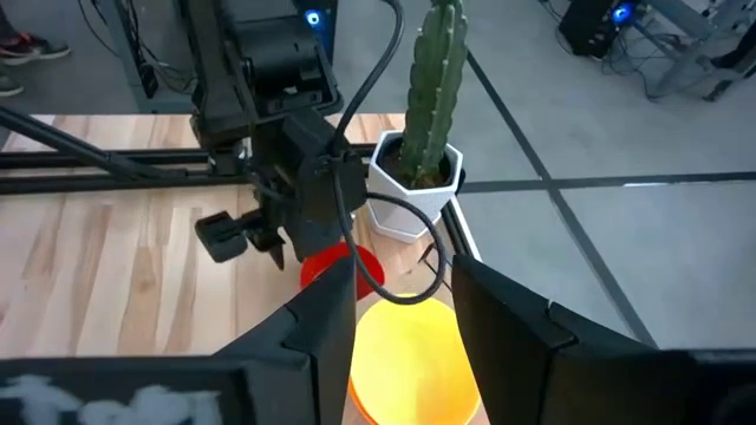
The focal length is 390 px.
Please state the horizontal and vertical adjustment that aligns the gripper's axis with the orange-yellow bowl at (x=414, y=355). right by 0.024 m / down by 0.197 m
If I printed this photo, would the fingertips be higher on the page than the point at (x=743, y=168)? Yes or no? no
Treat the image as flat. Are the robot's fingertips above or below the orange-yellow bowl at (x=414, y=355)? above
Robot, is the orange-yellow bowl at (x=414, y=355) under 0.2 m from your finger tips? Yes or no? no
